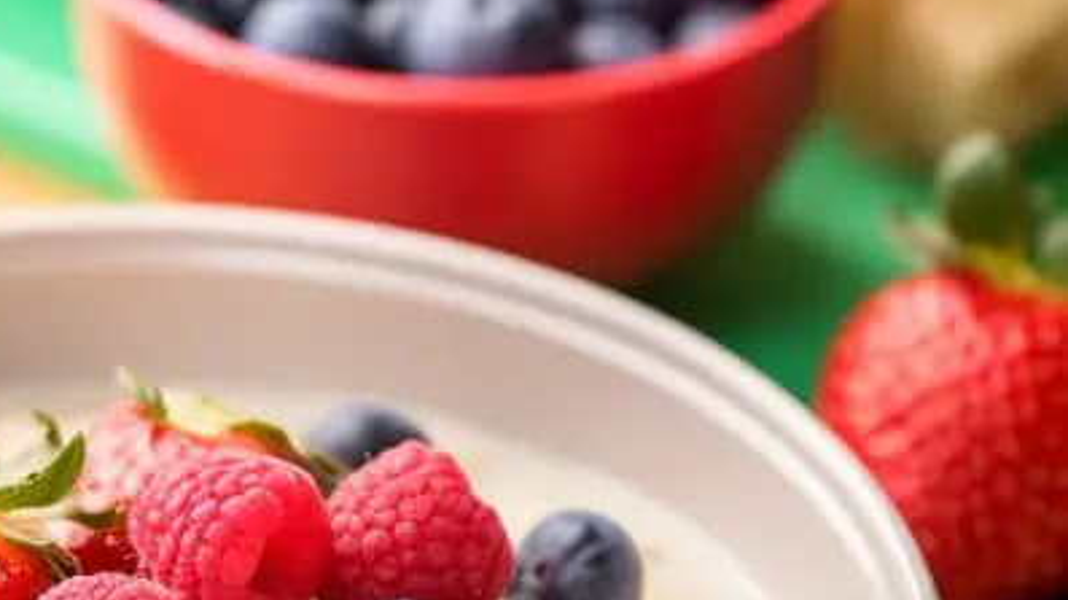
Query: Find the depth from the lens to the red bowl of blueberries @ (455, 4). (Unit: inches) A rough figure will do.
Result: 25 in from the camera.
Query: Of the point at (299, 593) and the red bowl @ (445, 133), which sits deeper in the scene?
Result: Looks like the red bowl @ (445, 133).
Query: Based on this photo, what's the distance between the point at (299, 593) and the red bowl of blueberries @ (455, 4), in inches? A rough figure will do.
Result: That's roughly 5 in.
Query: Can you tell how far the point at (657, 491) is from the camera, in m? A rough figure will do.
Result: About 0.58 m from the camera.
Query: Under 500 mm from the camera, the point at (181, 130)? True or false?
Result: false
